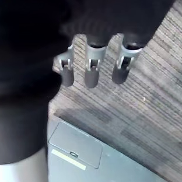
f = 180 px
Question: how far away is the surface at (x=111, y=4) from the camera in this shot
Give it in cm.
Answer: 6.8

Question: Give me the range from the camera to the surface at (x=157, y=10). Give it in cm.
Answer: 8.2

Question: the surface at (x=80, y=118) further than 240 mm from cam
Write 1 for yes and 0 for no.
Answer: 1

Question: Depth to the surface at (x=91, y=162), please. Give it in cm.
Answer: 46.3

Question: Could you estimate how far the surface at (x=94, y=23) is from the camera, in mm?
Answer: 76

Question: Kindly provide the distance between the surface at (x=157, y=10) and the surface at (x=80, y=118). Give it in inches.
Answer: 17.8

